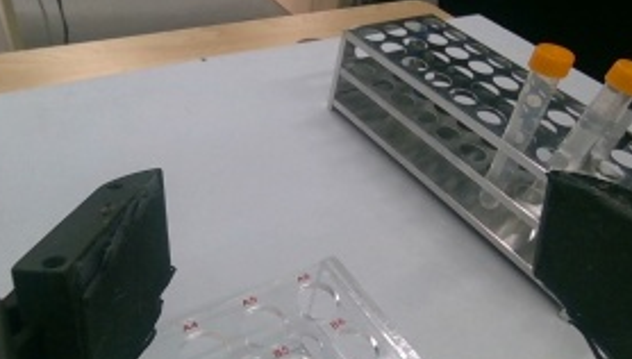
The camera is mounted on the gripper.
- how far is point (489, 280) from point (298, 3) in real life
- 196.8 cm
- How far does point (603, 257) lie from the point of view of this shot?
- 8.2 cm
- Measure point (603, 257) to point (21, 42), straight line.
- 180.0 cm
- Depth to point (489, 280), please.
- 31.1 cm
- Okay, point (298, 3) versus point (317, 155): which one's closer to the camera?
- point (317, 155)
